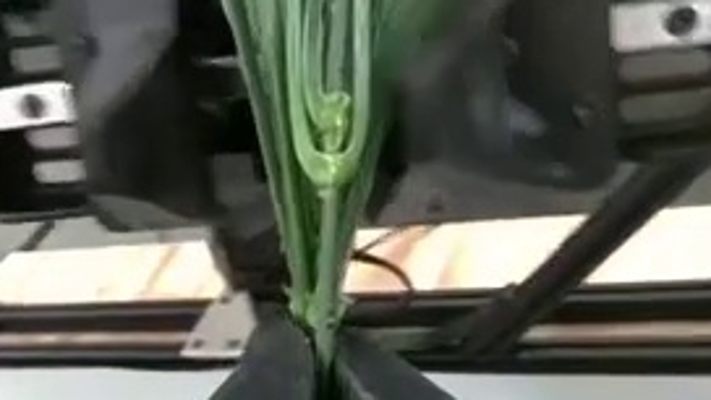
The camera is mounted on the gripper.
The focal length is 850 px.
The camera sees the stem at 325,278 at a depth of 0.115 meters.
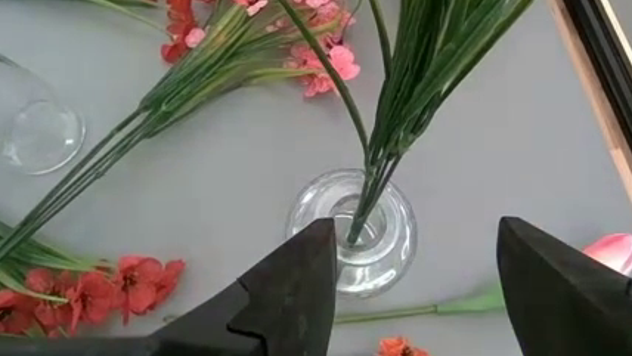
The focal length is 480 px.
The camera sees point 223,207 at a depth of 0.339 meters.
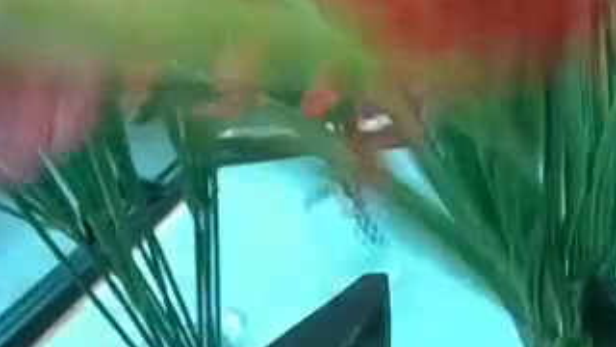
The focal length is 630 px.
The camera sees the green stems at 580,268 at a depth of 0.098 meters.
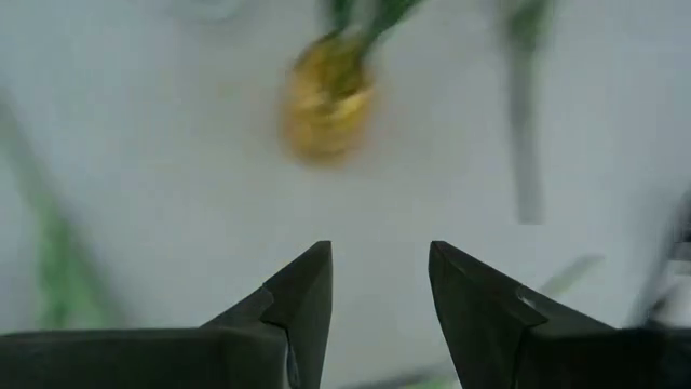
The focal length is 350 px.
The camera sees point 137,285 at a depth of 0.251 meters.
